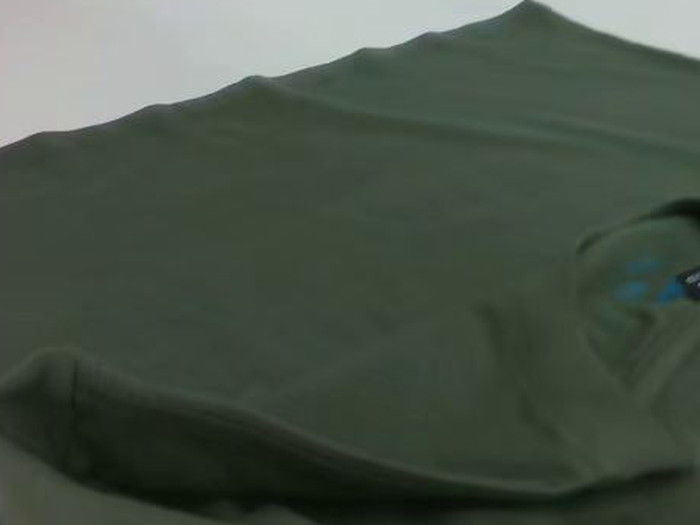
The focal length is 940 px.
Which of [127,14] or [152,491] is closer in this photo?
[152,491]

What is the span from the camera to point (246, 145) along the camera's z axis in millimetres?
495

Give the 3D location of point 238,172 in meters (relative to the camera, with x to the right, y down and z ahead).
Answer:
(-0.056, -0.045, 0.471)

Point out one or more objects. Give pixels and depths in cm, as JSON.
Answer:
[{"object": "black tag", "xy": [697, 284], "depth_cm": 38.3}]

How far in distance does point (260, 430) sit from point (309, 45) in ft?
1.322

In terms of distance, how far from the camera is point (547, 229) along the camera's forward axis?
42.2 centimetres

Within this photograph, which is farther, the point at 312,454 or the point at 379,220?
the point at 379,220

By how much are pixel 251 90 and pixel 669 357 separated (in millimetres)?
311

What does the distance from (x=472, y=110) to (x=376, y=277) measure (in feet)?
0.602

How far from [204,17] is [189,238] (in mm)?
316

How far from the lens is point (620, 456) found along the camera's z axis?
11.72 inches

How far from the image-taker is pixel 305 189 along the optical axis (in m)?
0.455

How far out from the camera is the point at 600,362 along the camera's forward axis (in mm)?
339

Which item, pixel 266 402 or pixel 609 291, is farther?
pixel 609 291

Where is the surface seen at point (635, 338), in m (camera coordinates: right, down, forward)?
(0.106, 0.028, 0.352)

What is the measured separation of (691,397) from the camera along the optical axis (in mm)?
324

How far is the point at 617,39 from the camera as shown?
2.075ft

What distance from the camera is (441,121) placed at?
1.715ft
